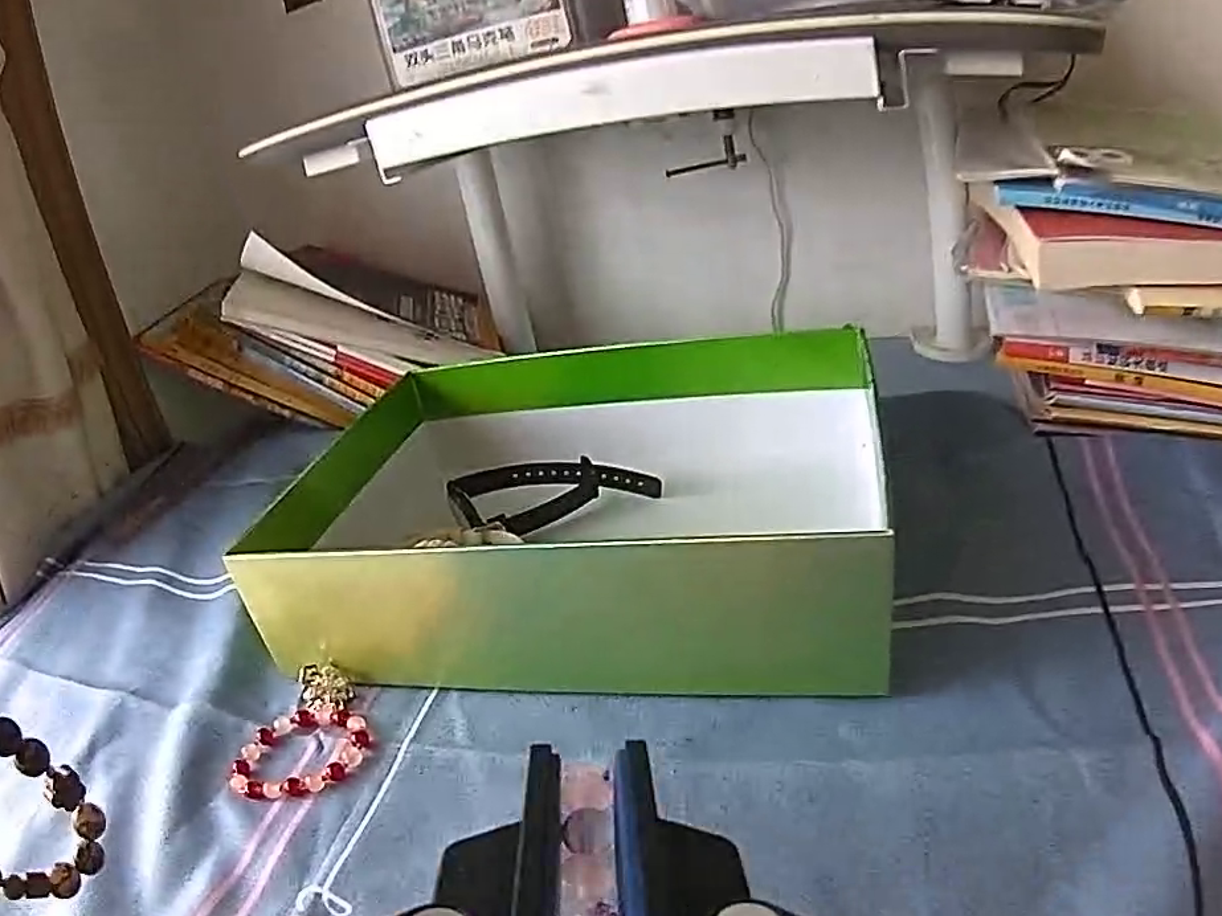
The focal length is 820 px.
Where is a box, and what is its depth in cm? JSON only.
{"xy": [747, 581], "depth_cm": 27.4}
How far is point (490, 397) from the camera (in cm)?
48.6
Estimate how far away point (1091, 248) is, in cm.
32.2
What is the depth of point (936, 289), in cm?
53.5
